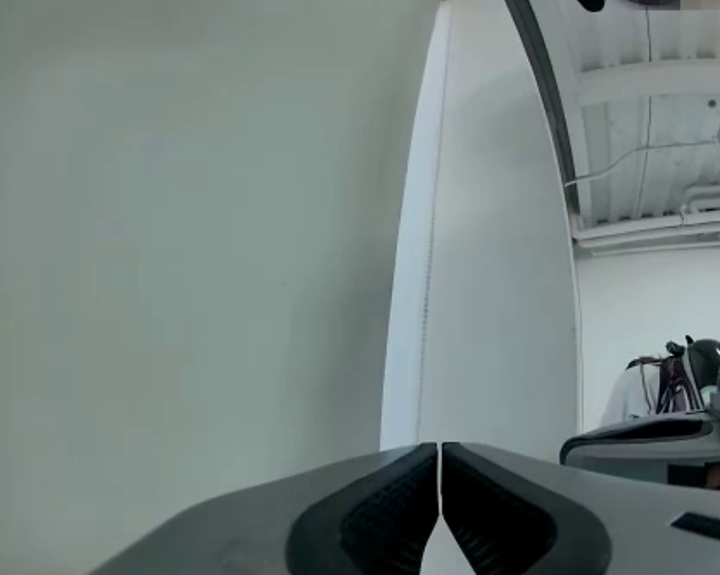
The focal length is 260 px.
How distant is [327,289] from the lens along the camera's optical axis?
0.791 ft

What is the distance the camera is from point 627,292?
59.86 inches

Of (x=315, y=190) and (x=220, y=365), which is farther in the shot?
(x=315, y=190)

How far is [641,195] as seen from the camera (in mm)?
1398

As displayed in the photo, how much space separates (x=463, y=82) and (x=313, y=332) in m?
0.463

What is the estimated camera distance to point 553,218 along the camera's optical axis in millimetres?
208

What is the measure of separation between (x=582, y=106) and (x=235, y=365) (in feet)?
5.887

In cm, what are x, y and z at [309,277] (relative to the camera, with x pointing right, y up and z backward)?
(-4.3, 0.9, -23.1)

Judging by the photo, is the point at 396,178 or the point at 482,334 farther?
the point at 396,178

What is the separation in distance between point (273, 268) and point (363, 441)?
0.180m

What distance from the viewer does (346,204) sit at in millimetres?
269

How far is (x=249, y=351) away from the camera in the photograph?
0.615ft

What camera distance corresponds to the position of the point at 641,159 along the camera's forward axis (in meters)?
1.139

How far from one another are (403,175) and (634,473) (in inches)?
14.97

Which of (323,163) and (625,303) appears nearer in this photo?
(323,163)

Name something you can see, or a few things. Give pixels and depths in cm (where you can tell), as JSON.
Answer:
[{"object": "blind", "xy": [168, 220]}, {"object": "white post", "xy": [489, 256], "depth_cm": 24.3}]

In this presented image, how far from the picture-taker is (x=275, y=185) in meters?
0.220

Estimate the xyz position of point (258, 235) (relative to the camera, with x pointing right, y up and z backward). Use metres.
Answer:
(-0.079, 0.040, -0.206)
